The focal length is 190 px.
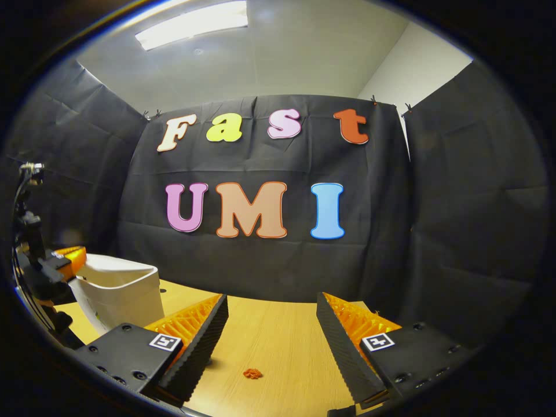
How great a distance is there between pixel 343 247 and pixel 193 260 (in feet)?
2.498

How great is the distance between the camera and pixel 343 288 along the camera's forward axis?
78.3 cm

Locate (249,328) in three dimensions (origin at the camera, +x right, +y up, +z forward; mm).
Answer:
(-90, -444, 504)

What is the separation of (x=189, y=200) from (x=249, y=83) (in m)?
1.952

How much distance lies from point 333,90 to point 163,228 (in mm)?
2466

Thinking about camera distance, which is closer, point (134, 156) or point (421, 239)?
point (421, 239)

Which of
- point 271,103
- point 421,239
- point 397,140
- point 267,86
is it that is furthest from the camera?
point 267,86

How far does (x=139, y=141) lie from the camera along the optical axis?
1.138 meters

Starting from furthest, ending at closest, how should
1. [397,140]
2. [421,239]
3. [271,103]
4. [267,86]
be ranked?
[267,86]
[271,103]
[397,140]
[421,239]

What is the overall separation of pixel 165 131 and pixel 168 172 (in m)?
0.416

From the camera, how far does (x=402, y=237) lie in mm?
813

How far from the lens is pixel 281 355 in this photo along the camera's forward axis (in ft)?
1.173

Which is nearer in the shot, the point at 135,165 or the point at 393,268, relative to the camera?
the point at 393,268

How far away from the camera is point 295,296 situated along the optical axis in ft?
2.643

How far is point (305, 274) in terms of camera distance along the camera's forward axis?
82.1 cm

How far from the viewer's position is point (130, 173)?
1.077 meters

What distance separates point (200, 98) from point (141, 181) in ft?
5.401

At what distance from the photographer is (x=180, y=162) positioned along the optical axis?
1.040 m

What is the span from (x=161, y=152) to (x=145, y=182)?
25.9 cm

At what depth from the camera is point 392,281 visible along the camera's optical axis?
0.775 metres

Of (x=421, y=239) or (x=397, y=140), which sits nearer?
(x=421, y=239)

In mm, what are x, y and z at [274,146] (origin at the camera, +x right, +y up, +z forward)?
(-17, 392, 1015)

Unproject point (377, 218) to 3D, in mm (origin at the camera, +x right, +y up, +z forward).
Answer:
(487, -44, 845)
